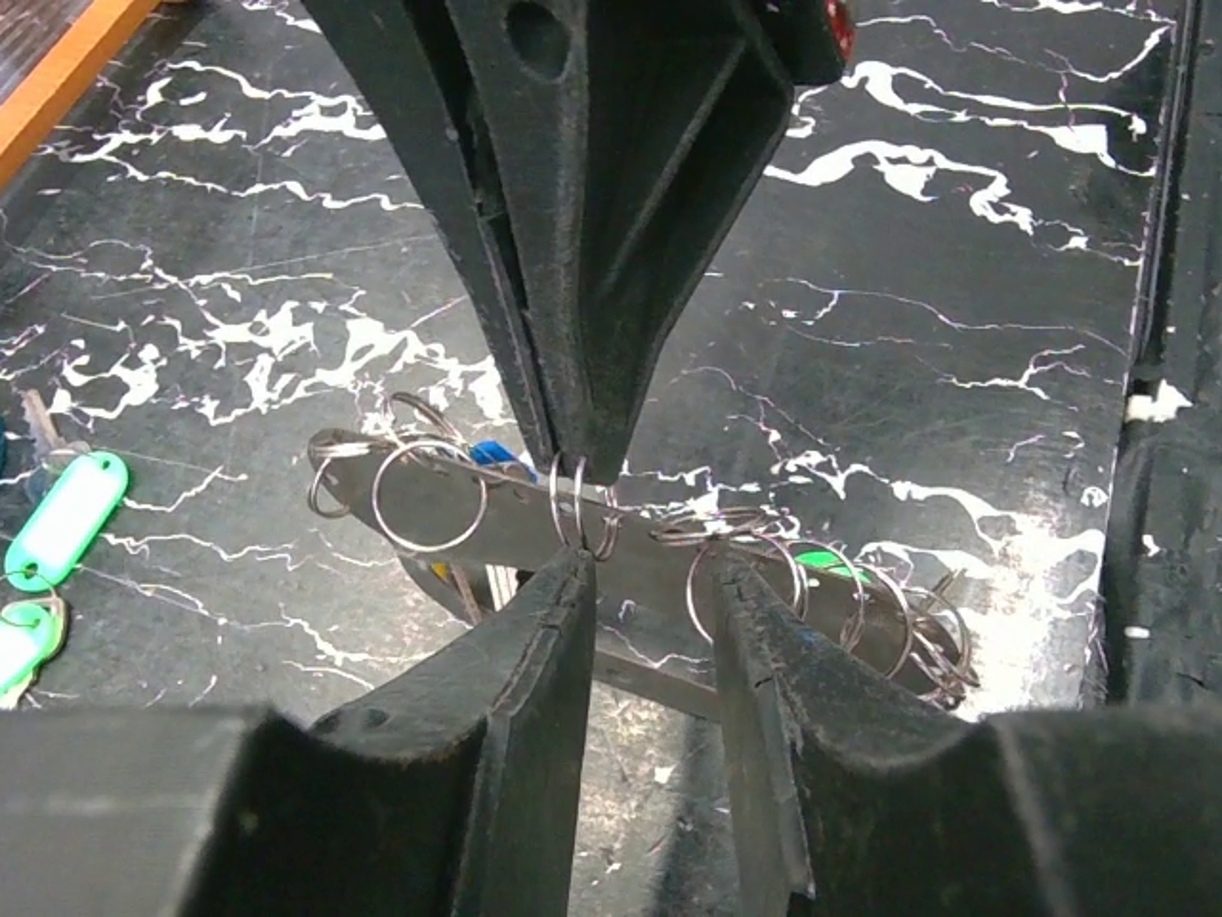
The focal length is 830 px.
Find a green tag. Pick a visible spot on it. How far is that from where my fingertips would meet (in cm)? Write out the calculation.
Where the fingertips would meet: pixel (651, 565), depth ~ 14.9 cm
Green tag: pixel (69, 516), depth ~ 26.3 cm
Ahead = object depth - fingertip depth = 26.3 - 14.9 = 11.4 cm
Right of the fingertips ~ -19.0 cm
Down from the fingertips ~ -0.2 cm
Distance = sqrt(ahead**2 + right**2 + down**2) = sqrt(11.4**2 + (-19.0)**2 + (-0.2)**2) = 22.2 cm
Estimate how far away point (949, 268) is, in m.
0.269
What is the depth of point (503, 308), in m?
0.131
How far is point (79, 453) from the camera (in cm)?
27.5
